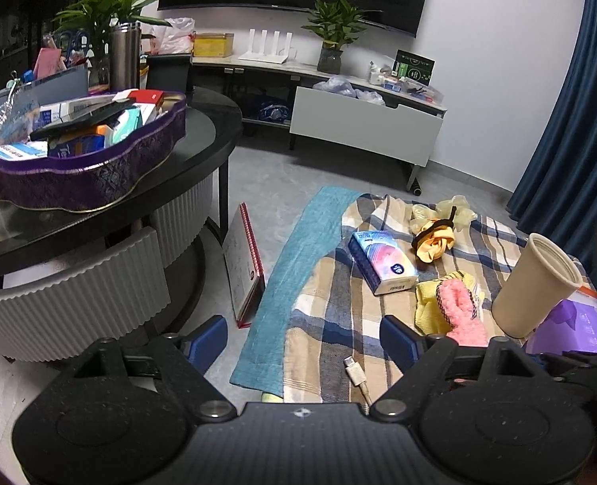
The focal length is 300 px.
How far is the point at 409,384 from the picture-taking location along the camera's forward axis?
68mm

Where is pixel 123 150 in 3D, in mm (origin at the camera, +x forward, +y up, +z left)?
(244, 91, 171)

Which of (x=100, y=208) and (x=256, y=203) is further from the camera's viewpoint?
(x=256, y=203)

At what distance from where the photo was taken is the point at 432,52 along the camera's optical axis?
3.895 ft

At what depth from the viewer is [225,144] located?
413mm

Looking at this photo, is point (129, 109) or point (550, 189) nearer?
point (129, 109)

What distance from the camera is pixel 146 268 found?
34.6 cm

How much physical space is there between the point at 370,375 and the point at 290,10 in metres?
1.55

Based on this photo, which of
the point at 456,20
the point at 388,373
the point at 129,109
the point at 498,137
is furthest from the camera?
the point at 498,137

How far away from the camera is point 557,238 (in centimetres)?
98.4

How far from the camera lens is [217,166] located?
1.328 feet

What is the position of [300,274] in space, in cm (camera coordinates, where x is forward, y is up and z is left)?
(30.7, -3.3, -0.2)

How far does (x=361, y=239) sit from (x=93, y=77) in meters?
0.68

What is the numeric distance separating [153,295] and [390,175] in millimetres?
1332

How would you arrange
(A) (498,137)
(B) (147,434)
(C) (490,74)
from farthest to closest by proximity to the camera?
(A) (498,137), (C) (490,74), (B) (147,434)

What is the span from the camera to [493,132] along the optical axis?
136.1cm

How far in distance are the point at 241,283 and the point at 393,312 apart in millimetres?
436

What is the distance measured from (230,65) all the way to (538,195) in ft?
5.41

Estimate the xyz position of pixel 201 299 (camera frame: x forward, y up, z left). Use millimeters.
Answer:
(713, -143, 246)

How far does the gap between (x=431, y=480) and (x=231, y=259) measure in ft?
2.41

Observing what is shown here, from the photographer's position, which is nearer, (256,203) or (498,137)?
(256,203)

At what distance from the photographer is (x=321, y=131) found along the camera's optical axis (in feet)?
3.75

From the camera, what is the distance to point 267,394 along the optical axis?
0.21 metres
